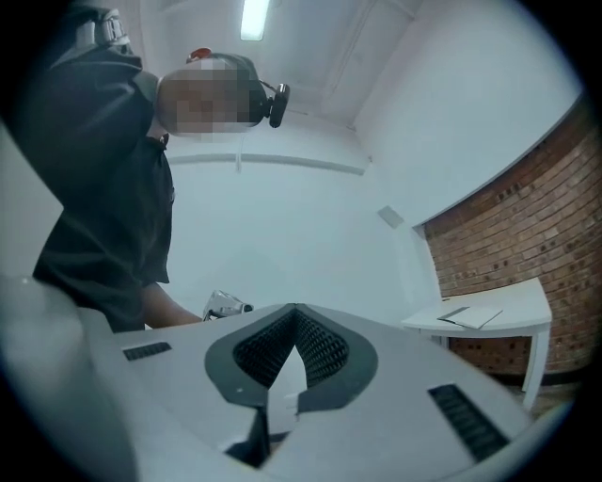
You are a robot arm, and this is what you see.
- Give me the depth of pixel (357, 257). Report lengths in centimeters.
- Around 99.0 cm.
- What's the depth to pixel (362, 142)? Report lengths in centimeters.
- Around 155.5 cm.
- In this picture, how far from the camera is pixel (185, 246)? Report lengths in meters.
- Around 0.728 m.
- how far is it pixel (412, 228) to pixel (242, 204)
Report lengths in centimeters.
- Around 139.4 cm.
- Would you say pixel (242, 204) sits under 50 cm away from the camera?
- No.
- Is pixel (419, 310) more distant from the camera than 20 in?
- Yes.
